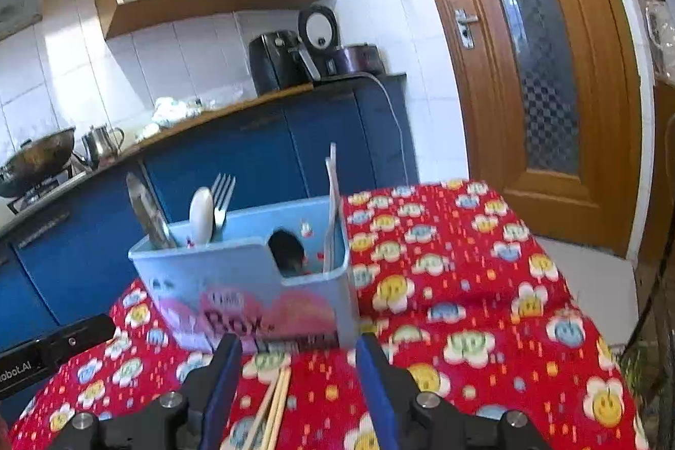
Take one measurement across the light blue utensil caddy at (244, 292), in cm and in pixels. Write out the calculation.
Actual size ~ 12.6 cm
Endpoints: (232, 212), (254, 351)
Size in the image = sqrt((254 - 232)**2 + (351 - 212)**2) = 141 px
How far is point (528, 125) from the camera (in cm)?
93.8
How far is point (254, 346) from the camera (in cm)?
26.5
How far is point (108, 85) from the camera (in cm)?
91.6
